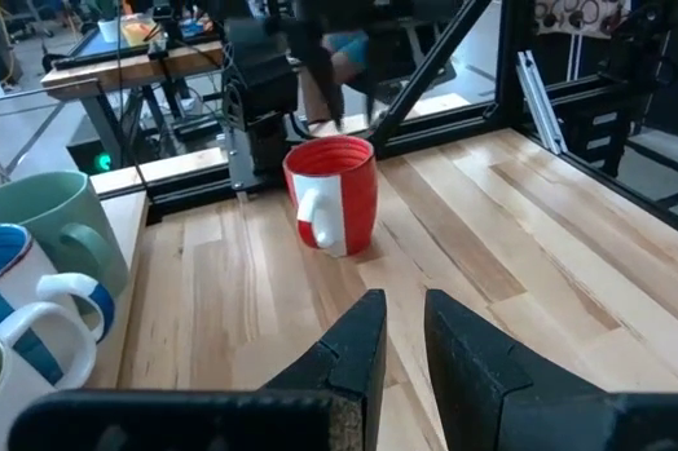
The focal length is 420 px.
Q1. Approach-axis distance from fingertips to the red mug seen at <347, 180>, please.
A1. 279 mm along the approach axis.

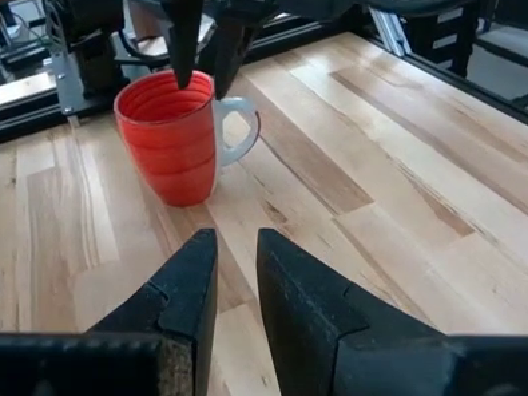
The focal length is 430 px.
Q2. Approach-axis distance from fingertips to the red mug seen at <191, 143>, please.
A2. 242 mm along the approach axis.

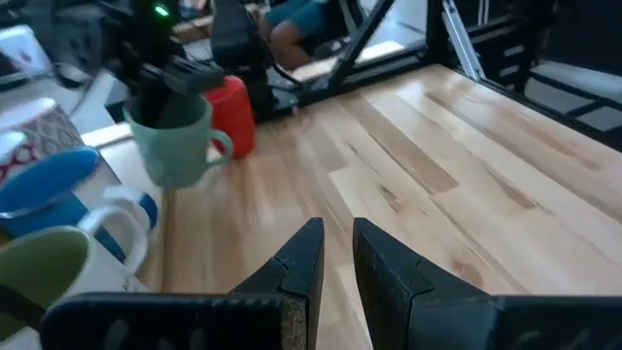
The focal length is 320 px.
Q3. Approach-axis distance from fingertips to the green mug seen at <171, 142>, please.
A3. 235 mm along the approach axis.

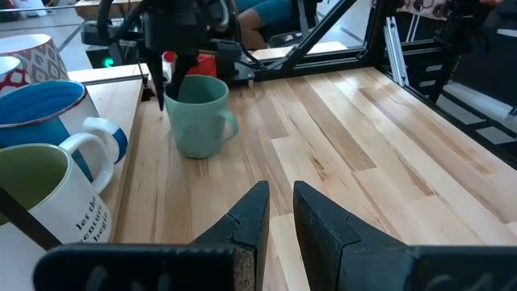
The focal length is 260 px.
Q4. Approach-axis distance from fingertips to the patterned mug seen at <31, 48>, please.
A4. 283 mm along the approach axis.

